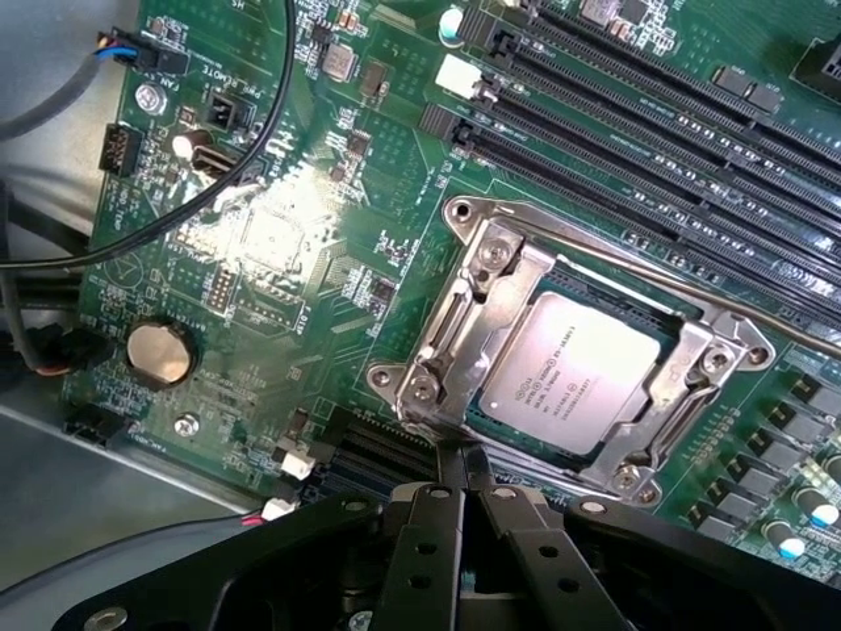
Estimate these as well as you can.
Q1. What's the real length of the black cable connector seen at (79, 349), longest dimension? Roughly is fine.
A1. Somewhere around 0.02 m.

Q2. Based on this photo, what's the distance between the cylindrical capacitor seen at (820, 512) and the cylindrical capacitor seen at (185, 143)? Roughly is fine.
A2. Best guess: 0.21 m.

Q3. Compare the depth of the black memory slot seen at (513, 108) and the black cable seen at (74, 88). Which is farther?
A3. The black memory slot.

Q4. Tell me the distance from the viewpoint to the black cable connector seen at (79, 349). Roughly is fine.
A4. Roughly 0.15 m from the viewpoint.

